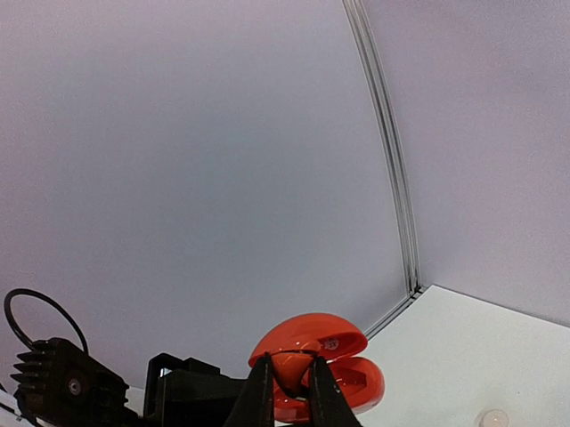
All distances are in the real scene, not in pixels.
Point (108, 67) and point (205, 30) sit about 17.6 centimeters from each other.
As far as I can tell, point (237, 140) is 50.5 centimeters from the camera.
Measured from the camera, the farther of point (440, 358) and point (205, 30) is point (440, 358).
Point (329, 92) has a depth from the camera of 59.2 centimeters.
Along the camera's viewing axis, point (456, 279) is 67.2 centimeters out.
